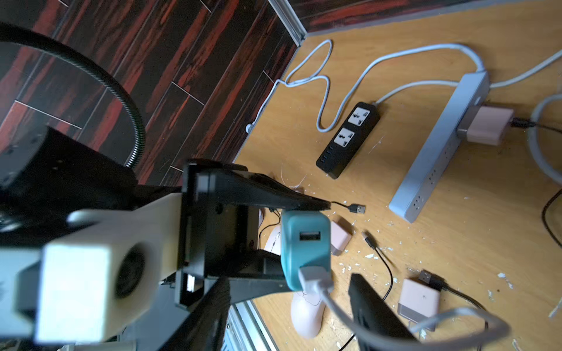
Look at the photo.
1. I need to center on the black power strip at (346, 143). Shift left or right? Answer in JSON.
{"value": "right"}
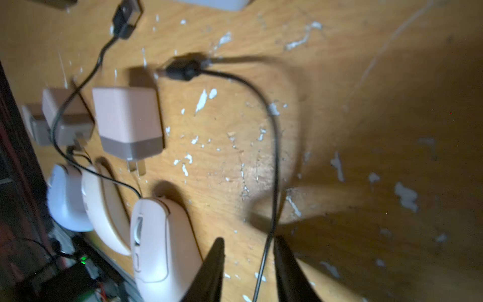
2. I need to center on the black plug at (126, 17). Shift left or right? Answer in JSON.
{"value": "left"}
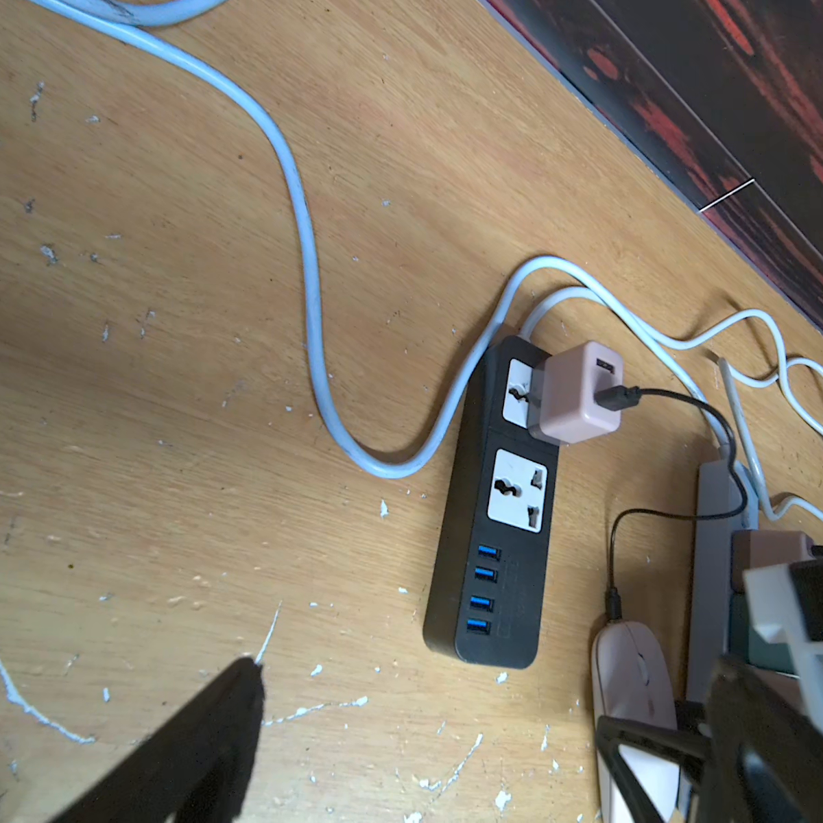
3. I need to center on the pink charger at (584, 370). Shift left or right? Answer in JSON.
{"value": "right"}
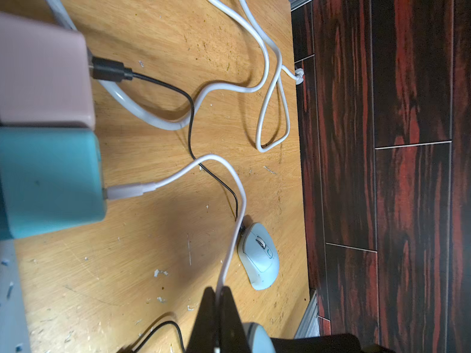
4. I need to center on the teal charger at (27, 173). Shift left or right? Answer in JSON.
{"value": "left"}
